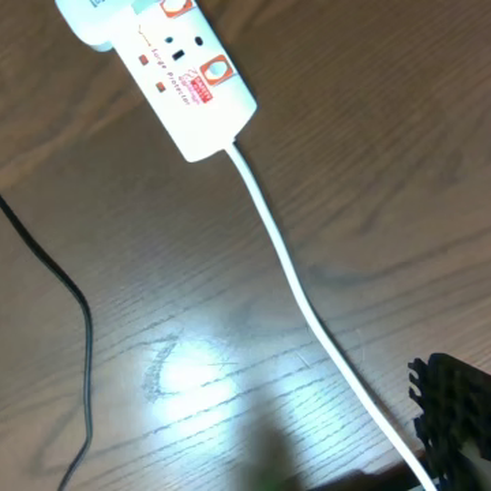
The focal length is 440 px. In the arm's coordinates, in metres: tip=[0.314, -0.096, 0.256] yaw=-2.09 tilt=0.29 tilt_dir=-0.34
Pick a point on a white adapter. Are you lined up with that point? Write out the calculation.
White adapter: at (160, 34)
Spot straight below the gripper: (201, 239)
Error right in the image ≈ -0.028 m
Error up in the image ≈ 0.146 m
Image right, in the arm's axes = (cos(yaw), sin(yaw)) = (cos(-2.09), sin(-2.09)) = (-0.496, -0.868)
Image up, in the arm's axes = (-sin(yaw), cos(yaw)) = (0.868, -0.496)
Move = error right × image right + error up × image up = -0.028 × (-0.496, -0.868) + 0.146 × (0.868, -0.496) = (0.141, -0.048) m
New position = tip + move = (0.314, -0.096) + (0.141, -0.048) = (0.455, -0.144) m
Length of the move = √(0.141² + (-0.048)²) = 0.149 m
Lined up (within 0.02 m)? 0.149 ≥ 0.02, so no
